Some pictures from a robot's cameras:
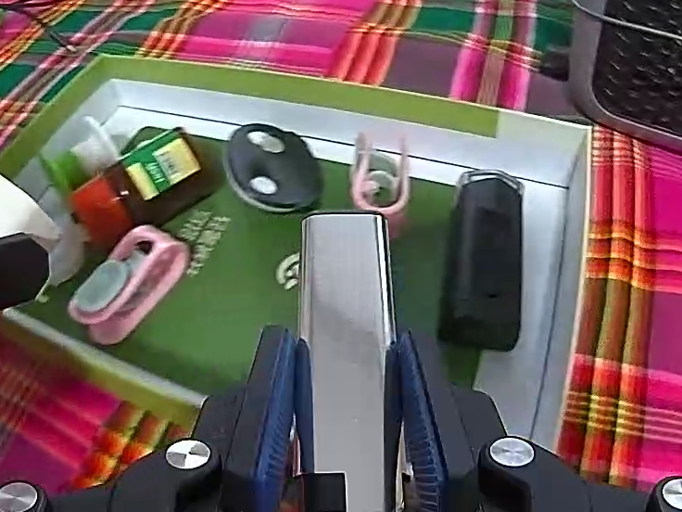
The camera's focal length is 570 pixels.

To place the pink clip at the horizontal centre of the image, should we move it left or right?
right
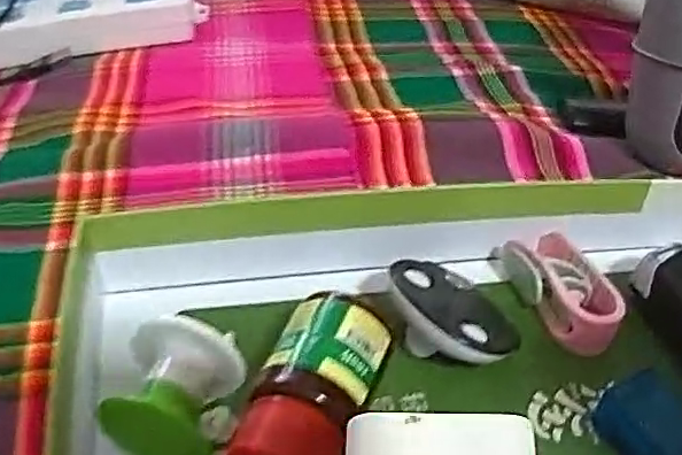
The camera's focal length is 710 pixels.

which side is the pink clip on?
right
